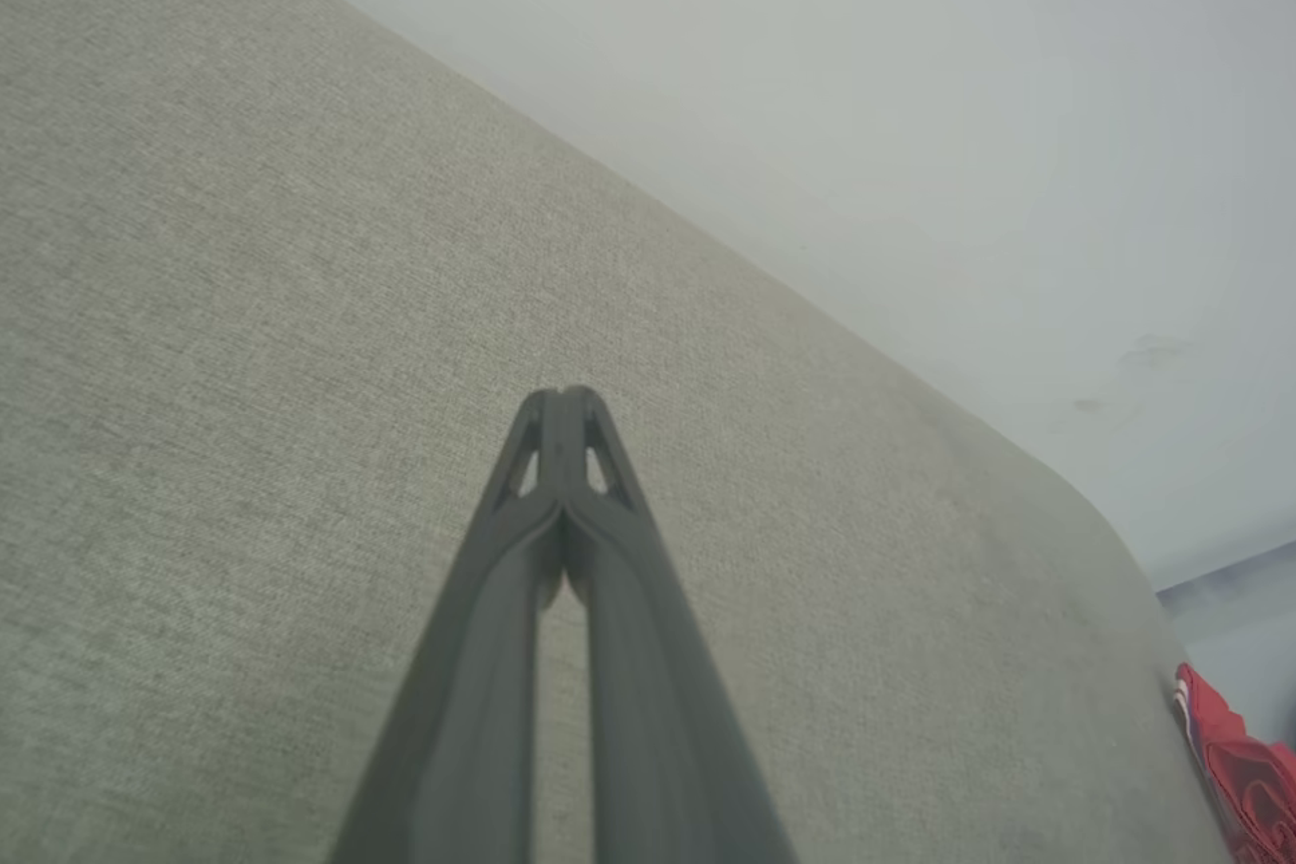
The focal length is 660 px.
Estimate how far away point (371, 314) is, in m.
0.234
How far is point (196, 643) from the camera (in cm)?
15.2
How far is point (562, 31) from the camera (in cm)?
57.2
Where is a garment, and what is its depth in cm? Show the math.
Location: (1252, 785)
Opposite edges: (1206, 785), (1294, 752)
Apparent size = √((1294 - 1206)² + (785 - 752)²) = 94 px
Actual size ≈ 5.4 cm
Depth = focal length · actual size / apparent size = 660 · 5.4 / 94 = 37.9 cm
